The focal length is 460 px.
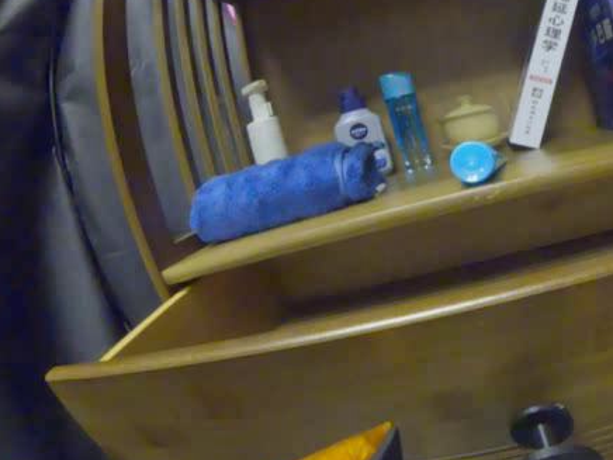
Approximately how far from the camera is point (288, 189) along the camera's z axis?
0.394 metres

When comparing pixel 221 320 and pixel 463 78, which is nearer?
pixel 221 320

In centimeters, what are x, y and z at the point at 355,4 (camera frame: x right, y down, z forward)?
(3.5, -37.7, 61.3)

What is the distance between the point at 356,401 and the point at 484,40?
1.989ft

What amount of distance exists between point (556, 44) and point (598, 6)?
0.072 metres

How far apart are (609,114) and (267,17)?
20.59 inches

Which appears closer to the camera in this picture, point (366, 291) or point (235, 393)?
point (235, 393)

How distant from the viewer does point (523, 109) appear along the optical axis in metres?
0.431

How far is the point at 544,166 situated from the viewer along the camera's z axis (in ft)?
1.004

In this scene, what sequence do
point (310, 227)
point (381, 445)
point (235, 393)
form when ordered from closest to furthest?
point (381, 445) < point (235, 393) < point (310, 227)

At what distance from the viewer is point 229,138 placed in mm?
553

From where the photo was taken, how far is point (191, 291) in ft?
1.256

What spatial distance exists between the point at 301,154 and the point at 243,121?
0.743ft

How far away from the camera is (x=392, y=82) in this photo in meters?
0.534

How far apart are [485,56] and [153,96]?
567 millimetres

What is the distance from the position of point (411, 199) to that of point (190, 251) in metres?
0.221

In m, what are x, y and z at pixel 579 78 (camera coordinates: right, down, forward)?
(0.352, -0.254, 0.523)

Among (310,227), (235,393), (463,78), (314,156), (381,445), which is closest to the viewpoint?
(381,445)

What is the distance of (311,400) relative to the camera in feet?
0.498

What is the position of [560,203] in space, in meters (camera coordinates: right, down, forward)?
(0.263, -0.036, 0.430)

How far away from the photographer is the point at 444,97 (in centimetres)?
60.2

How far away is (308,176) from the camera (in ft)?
1.284
